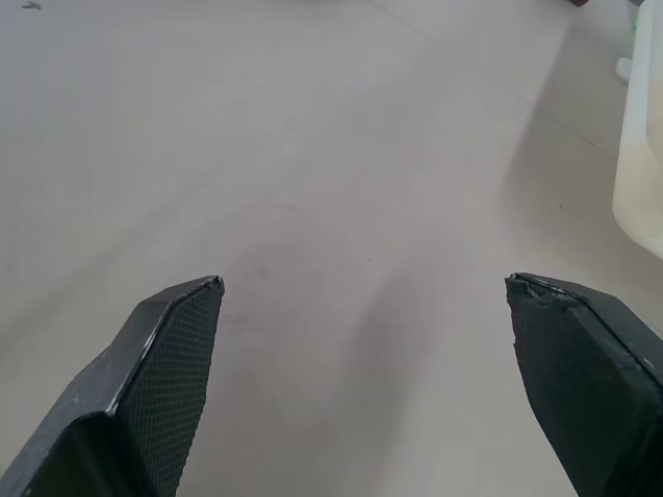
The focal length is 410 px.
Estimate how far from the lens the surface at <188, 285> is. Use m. 0.088 m
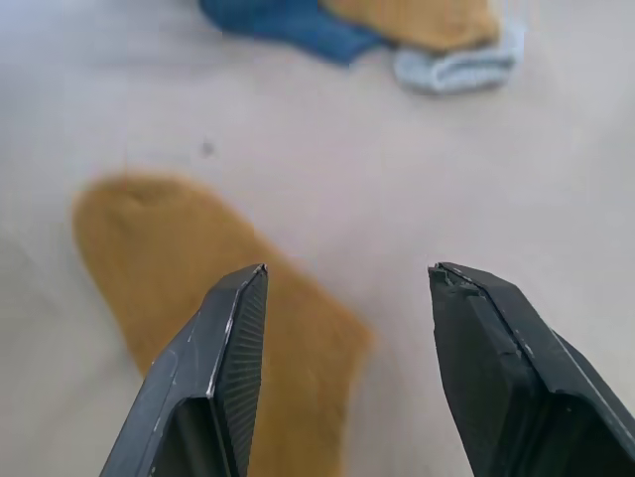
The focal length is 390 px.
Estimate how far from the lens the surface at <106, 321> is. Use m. 0.165 m
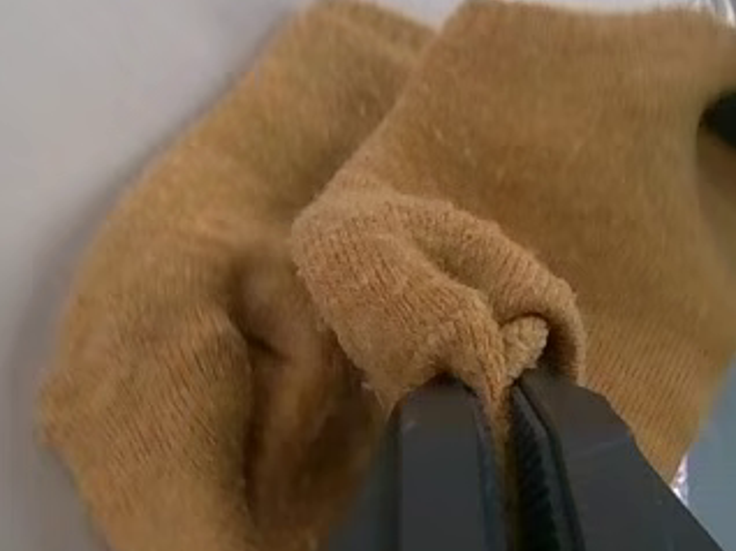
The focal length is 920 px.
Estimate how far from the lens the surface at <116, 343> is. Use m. 0.122 m
